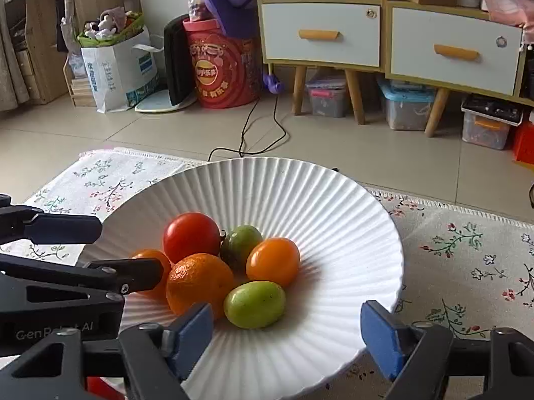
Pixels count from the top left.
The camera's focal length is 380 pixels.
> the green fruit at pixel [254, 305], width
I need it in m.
0.033
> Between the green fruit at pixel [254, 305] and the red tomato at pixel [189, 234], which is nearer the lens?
green fruit
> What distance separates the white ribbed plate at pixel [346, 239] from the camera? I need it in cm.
23.6
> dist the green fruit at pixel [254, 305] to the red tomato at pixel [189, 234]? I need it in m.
0.066
